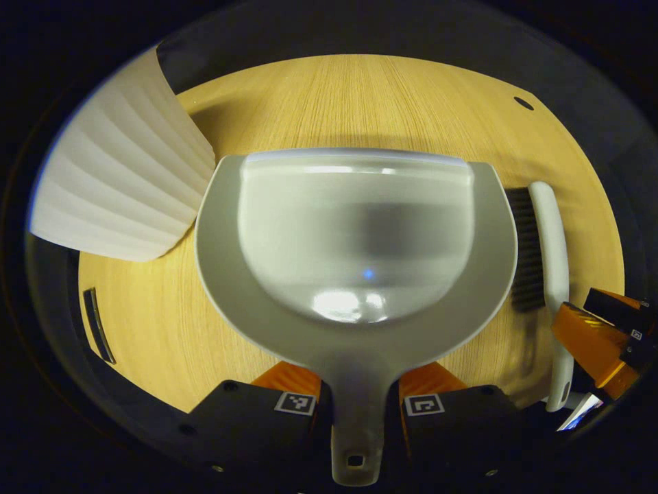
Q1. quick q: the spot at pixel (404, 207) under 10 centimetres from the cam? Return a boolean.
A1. false

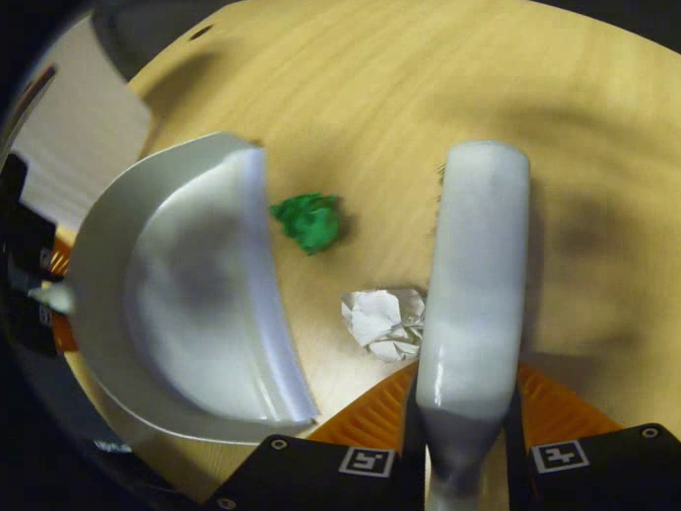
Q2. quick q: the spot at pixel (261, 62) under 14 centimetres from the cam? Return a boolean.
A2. false

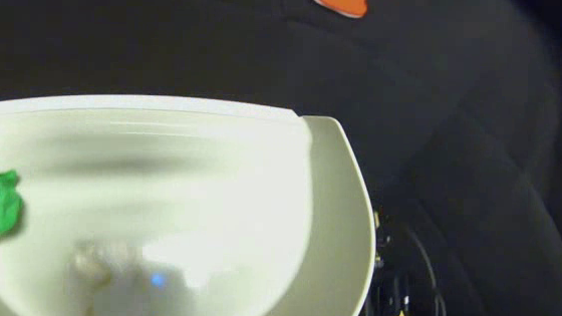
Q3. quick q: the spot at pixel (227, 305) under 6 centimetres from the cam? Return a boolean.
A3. false

